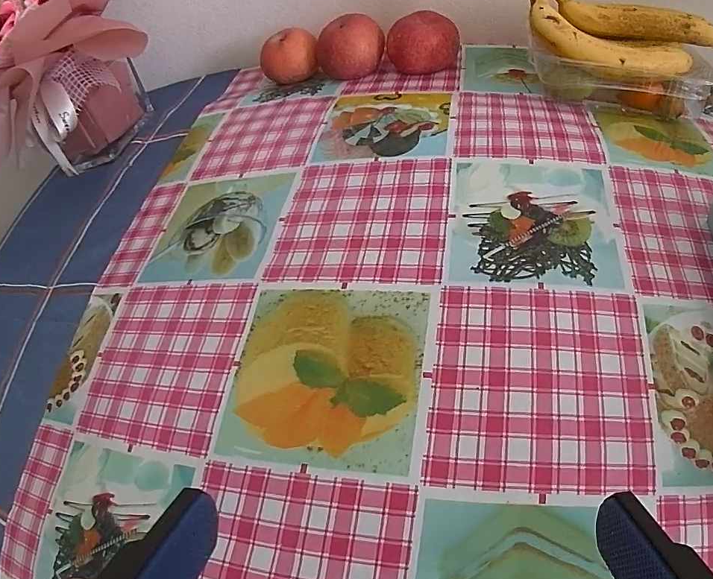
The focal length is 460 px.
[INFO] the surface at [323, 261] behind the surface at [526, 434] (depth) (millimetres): 103
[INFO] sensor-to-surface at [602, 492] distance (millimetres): 187
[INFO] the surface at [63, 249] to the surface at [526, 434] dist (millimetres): 475
